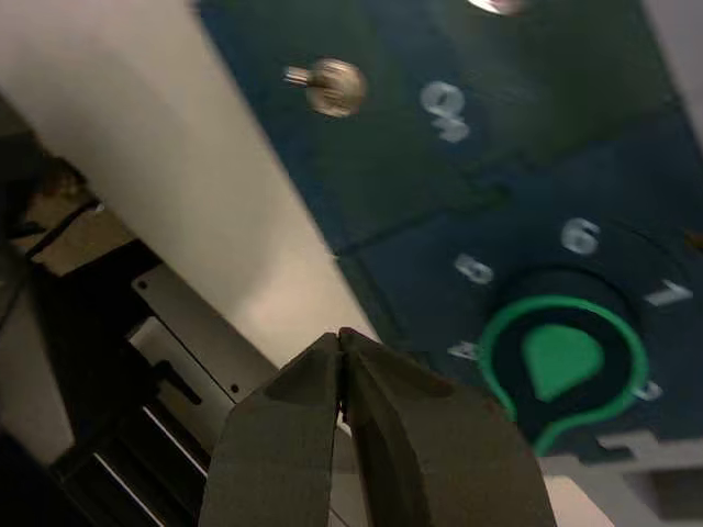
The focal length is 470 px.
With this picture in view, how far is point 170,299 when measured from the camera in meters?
0.483

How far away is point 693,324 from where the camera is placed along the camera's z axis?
5.51 inches

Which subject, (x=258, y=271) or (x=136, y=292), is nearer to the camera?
(x=258, y=271)

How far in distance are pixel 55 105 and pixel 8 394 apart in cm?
19.3

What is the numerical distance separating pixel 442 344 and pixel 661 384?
65 mm

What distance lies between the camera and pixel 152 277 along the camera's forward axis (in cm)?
48.2

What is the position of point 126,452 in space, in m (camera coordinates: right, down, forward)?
(-0.173, 0.146, 0.342)

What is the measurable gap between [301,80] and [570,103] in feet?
0.254

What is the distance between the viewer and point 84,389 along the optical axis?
0.328 metres

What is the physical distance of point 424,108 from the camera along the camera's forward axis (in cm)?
14.1

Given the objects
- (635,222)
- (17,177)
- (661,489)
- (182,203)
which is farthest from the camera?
(182,203)

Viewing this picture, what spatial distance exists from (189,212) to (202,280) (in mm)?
50

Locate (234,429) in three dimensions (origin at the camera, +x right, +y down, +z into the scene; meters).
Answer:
(-0.019, 0.027, 0.075)

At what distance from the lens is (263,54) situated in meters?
0.150

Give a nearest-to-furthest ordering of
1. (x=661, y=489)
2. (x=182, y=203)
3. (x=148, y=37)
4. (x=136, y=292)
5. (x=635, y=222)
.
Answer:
(x=635, y=222) → (x=661, y=489) → (x=148, y=37) → (x=182, y=203) → (x=136, y=292)

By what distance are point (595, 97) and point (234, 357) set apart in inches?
17.26

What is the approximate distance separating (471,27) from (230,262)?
0.214 meters

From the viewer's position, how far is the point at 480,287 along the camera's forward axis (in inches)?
6.17

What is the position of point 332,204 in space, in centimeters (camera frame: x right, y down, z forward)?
(-0.7, -2.0, 16.3)

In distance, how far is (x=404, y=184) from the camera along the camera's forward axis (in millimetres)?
152

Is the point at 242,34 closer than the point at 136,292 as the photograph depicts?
Yes

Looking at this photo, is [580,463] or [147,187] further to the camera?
[147,187]

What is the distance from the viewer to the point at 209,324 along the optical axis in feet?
1.626
